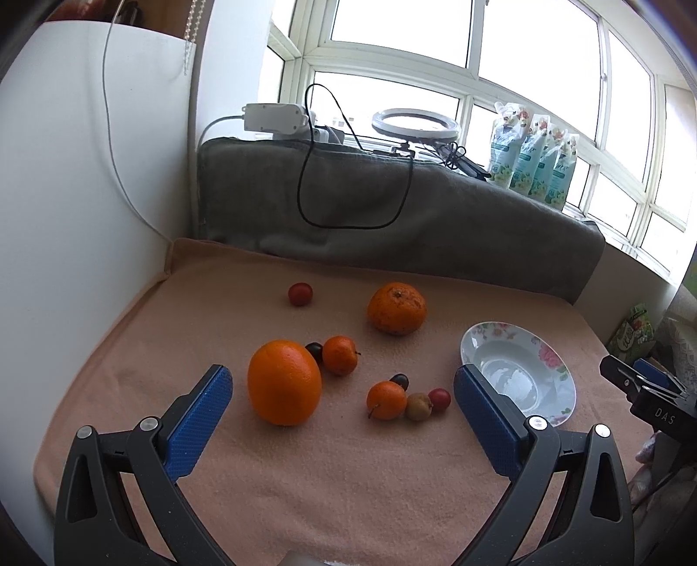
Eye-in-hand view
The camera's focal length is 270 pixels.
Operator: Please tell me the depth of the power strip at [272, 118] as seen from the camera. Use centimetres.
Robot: That's 34.8 centimetres.
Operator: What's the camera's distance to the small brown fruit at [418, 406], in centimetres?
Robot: That's 22.4 centimetres.
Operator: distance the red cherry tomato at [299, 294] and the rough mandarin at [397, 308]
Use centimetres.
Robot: Around 12.8 centimetres, point to point.
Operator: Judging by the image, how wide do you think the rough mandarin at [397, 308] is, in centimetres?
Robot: Just about 7.2 centimetres.
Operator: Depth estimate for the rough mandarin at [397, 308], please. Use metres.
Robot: It's about 0.310 metres away.
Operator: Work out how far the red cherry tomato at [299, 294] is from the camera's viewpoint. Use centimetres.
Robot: About 35.1 centimetres from the camera.
